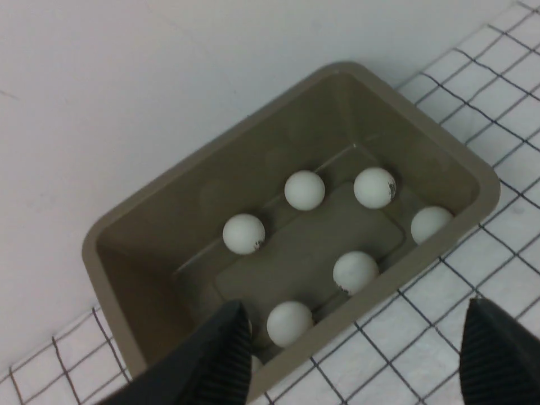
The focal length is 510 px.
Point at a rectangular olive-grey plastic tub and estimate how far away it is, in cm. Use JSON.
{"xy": [464, 163], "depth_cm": 39.2}
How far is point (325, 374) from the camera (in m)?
0.419
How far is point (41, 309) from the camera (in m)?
0.462
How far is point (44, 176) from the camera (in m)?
0.384
